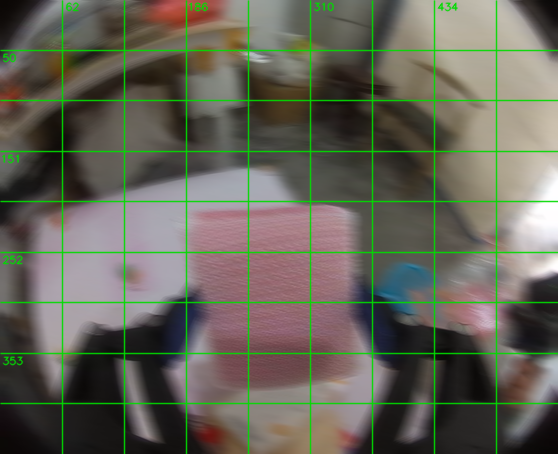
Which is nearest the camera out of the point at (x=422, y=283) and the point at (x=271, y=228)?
The point at (x=271, y=228)
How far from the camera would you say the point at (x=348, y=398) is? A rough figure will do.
Approx. 0.21 m
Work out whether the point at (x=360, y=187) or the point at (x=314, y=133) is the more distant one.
The point at (x=314, y=133)
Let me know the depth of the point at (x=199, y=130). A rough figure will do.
Approx. 1.06 m
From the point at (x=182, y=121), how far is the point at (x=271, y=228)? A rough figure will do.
Approx. 1.38 m
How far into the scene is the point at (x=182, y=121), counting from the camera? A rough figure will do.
Approx. 1.15 m
